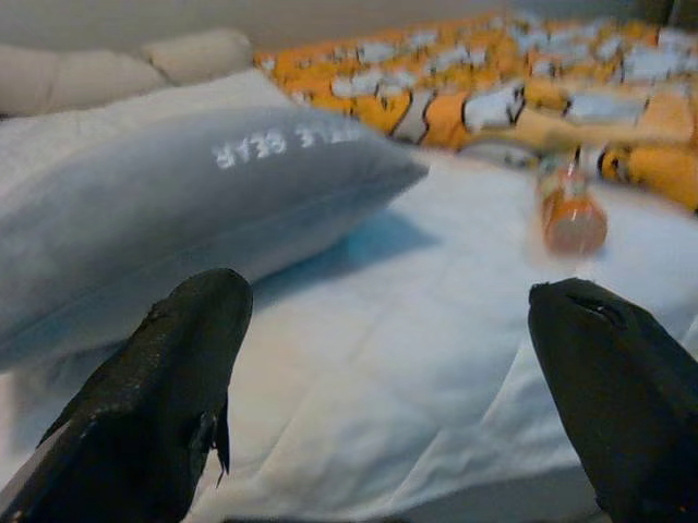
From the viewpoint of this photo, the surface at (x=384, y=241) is 508 mm away.
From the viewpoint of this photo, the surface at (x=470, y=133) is 629 mm away.
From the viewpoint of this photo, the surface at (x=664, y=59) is 885 mm away.
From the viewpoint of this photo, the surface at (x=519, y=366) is 389 mm away.
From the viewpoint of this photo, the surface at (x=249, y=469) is 343 mm away.
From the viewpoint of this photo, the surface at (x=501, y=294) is 431 mm away.
